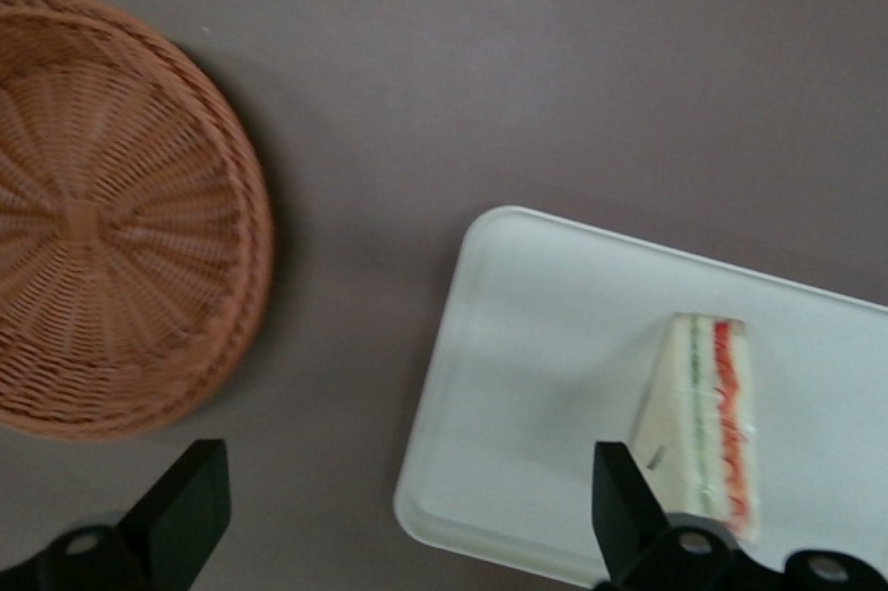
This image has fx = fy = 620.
Looking down the gripper's axis, the fingertips are behind the sandwich near (703, 416) by 209 millimeters.
To line up with the sandwich near (703, 416), the gripper must shift right.
